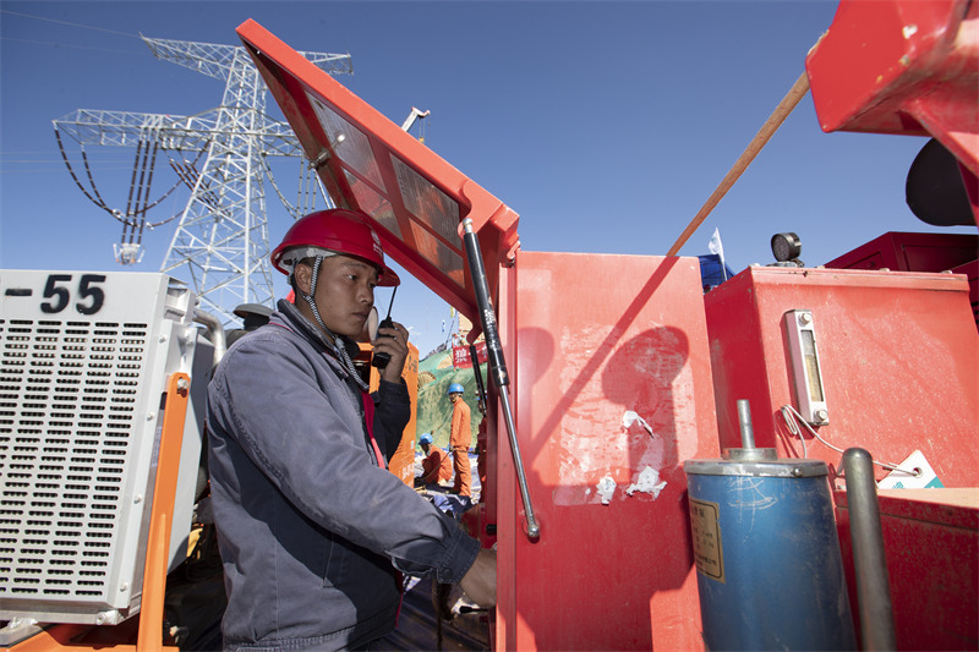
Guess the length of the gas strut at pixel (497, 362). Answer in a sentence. From one end to the other, the gas strut at pixel (497, 362) is roughly 52.7 centimetres.
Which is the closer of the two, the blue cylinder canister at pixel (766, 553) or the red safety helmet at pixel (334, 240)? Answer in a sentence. Between the blue cylinder canister at pixel (766, 553) and the red safety helmet at pixel (334, 240), the one more in the foreground is the blue cylinder canister.
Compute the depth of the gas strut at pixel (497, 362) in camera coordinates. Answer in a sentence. Looking through the camera, the gas strut at pixel (497, 362) is about 82.9 centimetres away.
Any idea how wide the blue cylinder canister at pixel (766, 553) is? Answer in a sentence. The physical width of the blue cylinder canister at pixel (766, 553) comes out to 19.6 centimetres.
